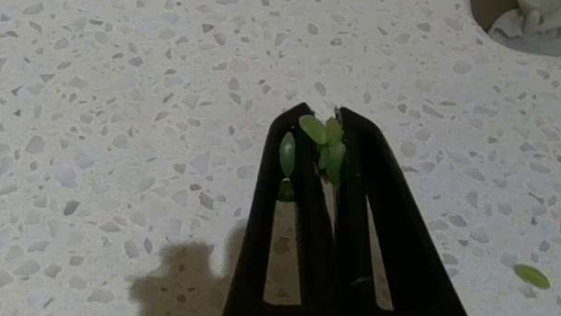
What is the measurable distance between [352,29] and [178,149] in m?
0.064

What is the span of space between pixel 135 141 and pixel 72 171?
0.057ft

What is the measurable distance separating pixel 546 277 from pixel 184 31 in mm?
116

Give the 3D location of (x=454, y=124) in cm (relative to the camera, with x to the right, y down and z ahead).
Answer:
(4.7, -0.9, 16.1)

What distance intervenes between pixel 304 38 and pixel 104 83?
0.058 metres

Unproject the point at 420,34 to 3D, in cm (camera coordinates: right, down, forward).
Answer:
(4.1, -3.7, 17.7)

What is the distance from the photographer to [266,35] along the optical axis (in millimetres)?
172

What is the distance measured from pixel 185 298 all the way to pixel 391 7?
10.6 centimetres

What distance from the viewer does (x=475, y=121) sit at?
0.162 metres

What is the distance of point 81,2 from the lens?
0.174m

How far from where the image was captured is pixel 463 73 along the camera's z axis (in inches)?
6.71

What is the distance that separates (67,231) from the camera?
0.458 feet

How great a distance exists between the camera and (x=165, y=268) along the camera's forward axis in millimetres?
137

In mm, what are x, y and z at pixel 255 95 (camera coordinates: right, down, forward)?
(-7, -17, 162)

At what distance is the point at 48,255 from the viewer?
0.137 m

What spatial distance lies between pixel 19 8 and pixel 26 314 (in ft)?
0.298

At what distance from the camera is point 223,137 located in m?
0.155

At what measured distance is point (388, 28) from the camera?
17.7cm
